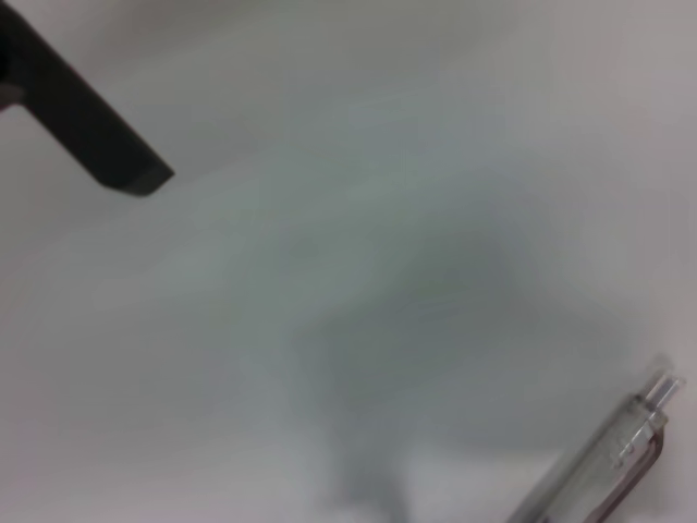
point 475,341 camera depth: 0.19 m
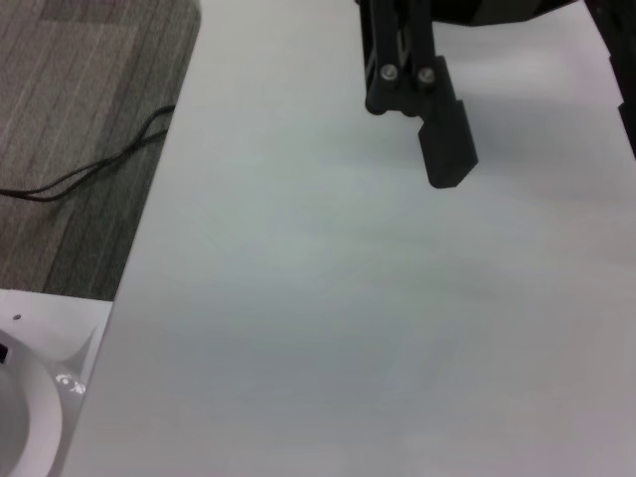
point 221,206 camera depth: 0.26 m
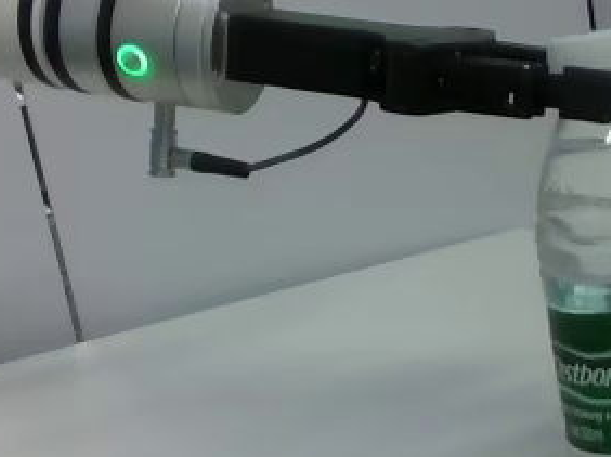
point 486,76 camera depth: 0.45 m
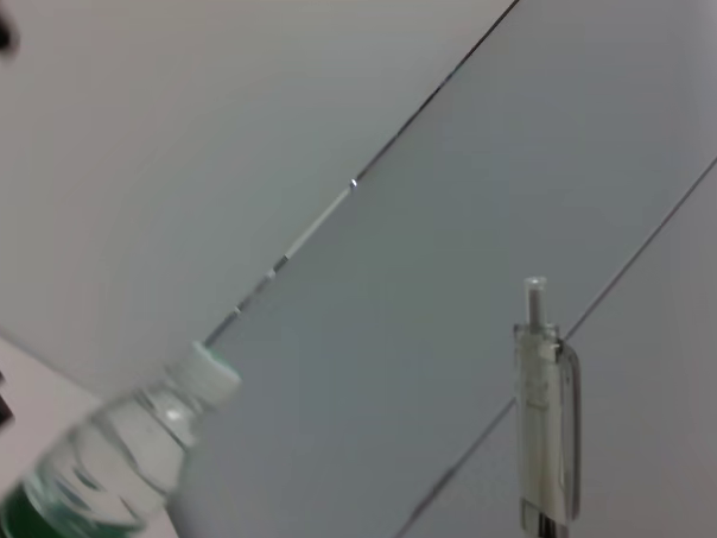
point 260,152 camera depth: 0.82 m
